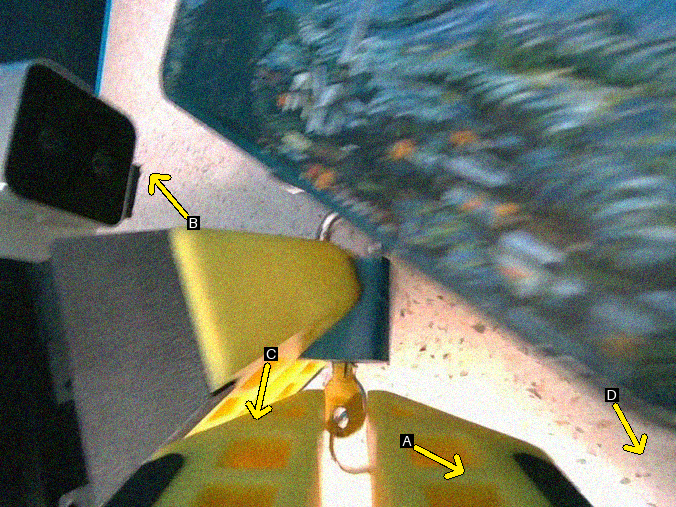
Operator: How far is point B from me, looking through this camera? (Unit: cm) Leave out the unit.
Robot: 36.0
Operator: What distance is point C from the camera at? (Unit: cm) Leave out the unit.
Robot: 7.7
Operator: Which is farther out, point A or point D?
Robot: point D
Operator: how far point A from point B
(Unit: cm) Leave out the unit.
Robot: 36.5
